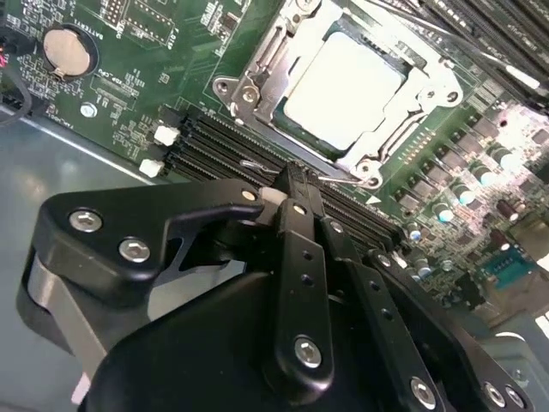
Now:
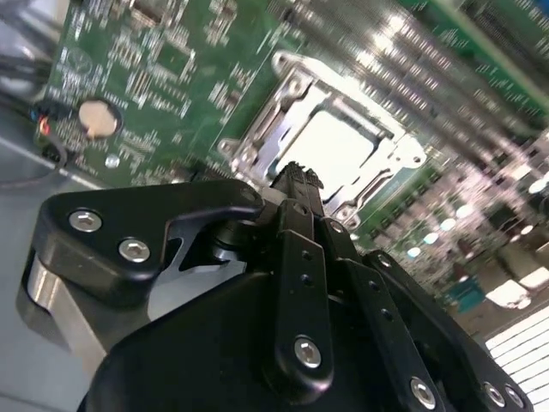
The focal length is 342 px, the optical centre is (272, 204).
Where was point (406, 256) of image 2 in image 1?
[436, 222]
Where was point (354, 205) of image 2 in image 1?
[376, 158]
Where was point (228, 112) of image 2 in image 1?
[224, 40]
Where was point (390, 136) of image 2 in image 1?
[422, 64]
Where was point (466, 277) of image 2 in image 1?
[507, 246]
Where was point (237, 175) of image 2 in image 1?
[237, 120]
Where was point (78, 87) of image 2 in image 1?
[42, 12]
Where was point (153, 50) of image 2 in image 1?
out of view
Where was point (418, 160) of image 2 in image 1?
[455, 96]
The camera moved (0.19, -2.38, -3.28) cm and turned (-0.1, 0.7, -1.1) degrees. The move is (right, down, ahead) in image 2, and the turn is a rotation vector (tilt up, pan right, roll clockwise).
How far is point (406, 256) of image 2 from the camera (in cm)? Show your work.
Same point in image 1: (436, 222)
Lens distortion: small
Without the rotation = (436, 222) rotated by (0.1, -0.7, 1.1) degrees = (431, 224)
Shift in y = 224 - 256 = -32 px
Pixels from centre = 224 - 204 = 20 px
Depth = (focal length * move down - pixels from centre * move ahead) / shift = (342 * (-2.38) - 20 * (-3.28)) / (-32) = (-813.96 - (-65.6)) / (-32) = -748.36 / (-32) = 23.4 cm
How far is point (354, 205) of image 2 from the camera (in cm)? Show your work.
Same point in image 1: (376, 158)
Lens distortion: small
Without the rotation = (376, 158) rotated by (0.1, -0.7, 1.1) degrees = (372, 160)
Shift in y = 160 - 205 = -45 px
Pixels from centre = 160 - 204 = -44 px
Depth = (focal length * move down - pixels from centre * move ahead) / shift = (342 * (-2.38) - (-44) * (-3.28)) / (-45) = (-813.96 - 144.32) / (-45) = -958.28 / (-45) = 21.3 cm
